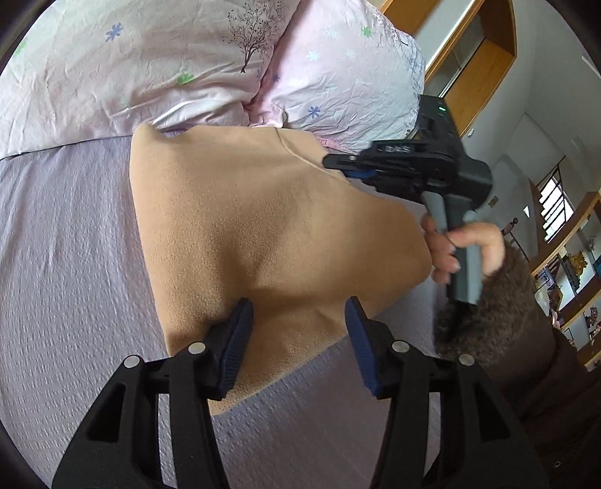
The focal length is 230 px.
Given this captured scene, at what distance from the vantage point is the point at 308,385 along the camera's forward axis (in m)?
0.129

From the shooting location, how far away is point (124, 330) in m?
0.097

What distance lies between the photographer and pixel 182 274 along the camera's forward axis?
0.319ft

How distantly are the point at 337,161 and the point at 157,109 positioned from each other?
0.220 m

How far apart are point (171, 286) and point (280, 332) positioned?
2.43 inches

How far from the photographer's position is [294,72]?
299mm

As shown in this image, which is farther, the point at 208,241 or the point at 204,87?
the point at 204,87

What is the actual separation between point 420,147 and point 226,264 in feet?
0.580

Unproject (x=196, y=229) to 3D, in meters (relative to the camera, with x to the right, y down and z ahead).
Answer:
(-0.052, -0.008, 0.110)

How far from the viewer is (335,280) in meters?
0.147

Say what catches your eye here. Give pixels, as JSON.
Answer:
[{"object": "bed", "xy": [56, 263]}]

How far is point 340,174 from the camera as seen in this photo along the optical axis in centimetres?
22.6

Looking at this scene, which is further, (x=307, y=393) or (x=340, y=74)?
(x=340, y=74)

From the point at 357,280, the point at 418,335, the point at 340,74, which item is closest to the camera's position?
the point at 357,280

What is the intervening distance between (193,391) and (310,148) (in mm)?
245

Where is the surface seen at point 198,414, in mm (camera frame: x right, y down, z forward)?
(-27, 45, 45)

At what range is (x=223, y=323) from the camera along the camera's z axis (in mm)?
94

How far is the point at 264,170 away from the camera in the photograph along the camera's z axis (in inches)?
6.83
